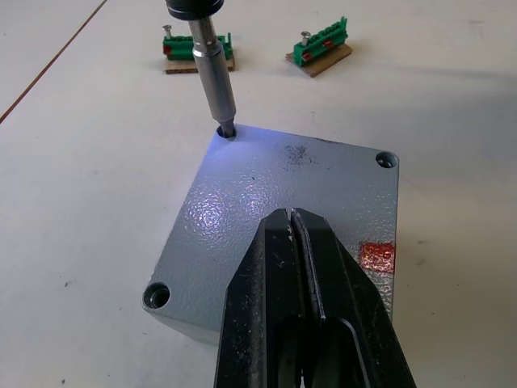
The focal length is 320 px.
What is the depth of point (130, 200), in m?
0.169
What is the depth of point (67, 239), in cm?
15.8
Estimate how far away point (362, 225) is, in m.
0.108
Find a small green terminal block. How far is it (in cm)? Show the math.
Position in the image: (315, 46)
Edges: (292, 55), (346, 25)
Span in pixels = sqrt((346 - 292)**2 + (55 - 25)**2) = 62 px
Actual span ~ 4.5 cm
Depth = focal length * actual span / span in pixels = 320 * 4.5 / 62 = 23.2 cm
